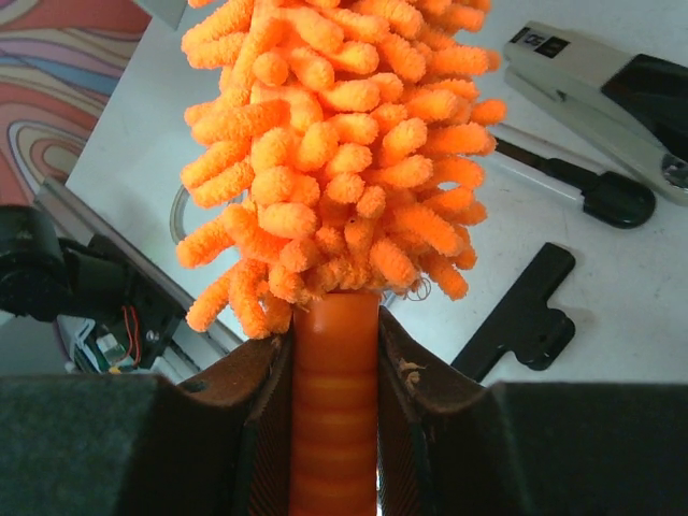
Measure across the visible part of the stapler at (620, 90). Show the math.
Actual span ~ 5.5 cm
Opposite edges: (586, 139), (645, 55)
Apparent span = sqrt((645 - 586)**2 + (139 - 55)**2) = 103 px
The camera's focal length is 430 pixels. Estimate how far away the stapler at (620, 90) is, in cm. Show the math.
Distance from the camera = focal length * actual span / apparent span = 430 * 5.5 / 103 = 23.0 cm
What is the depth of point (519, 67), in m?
0.278
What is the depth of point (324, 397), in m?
0.106
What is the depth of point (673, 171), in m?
0.231
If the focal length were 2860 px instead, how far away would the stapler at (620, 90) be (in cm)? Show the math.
Distance from the camera = focal length * actual span / apparent span = 2860 * 5.5 / 103 = 152.7 cm
